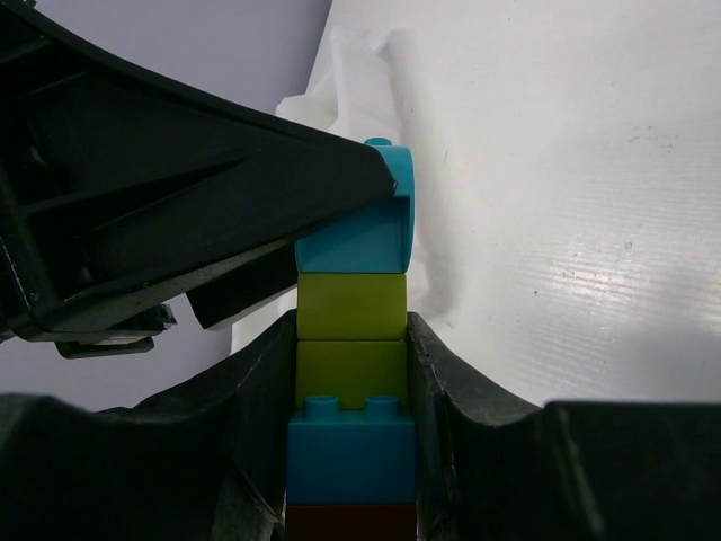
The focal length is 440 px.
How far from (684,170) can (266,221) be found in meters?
0.240

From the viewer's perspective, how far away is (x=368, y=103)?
1.439 ft

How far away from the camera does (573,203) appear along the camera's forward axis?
0.285m

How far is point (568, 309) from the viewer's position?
271 mm

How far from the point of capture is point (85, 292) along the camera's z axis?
0.091 meters

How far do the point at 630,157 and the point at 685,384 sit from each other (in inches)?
5.20

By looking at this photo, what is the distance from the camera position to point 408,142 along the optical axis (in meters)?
0.445

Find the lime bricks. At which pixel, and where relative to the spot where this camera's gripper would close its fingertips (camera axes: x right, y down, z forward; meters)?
(352, 327), offset (0.001, -0.002, -0.026)

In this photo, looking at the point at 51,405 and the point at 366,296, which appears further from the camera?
the point at 366,296

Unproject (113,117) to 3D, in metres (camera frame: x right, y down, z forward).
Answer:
(-0.059, -0.035, 0.101)

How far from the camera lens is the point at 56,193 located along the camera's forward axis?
0.097 metres

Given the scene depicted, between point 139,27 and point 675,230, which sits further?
point 139,27

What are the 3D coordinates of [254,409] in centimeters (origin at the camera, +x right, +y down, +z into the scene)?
(-2.2, 2.7, 8.5)

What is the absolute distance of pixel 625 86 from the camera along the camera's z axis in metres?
0.273

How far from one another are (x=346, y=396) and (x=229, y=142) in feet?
0.235

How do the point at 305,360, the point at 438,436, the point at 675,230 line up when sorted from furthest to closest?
the point at 675,230, the point at 305,360, the point at 438,436

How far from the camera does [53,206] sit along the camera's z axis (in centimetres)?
8.7

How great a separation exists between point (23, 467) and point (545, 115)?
0.347m
